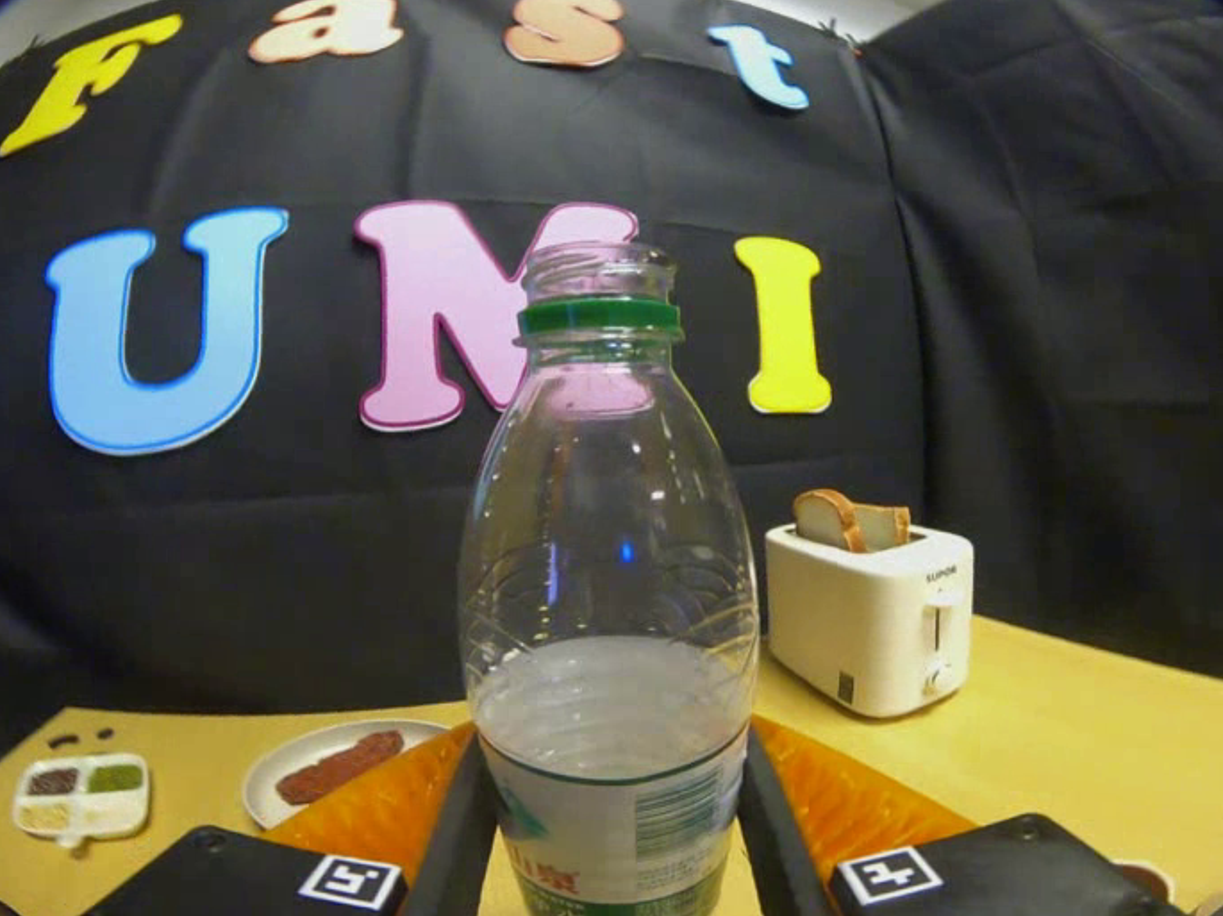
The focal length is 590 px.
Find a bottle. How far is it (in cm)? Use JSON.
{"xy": [604, 557], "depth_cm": 9.7}
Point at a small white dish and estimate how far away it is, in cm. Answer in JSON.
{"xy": [295, 754], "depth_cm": 38.5}
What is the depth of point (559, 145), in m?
0.640
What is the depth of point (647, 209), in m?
0.692
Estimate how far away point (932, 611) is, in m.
0.404
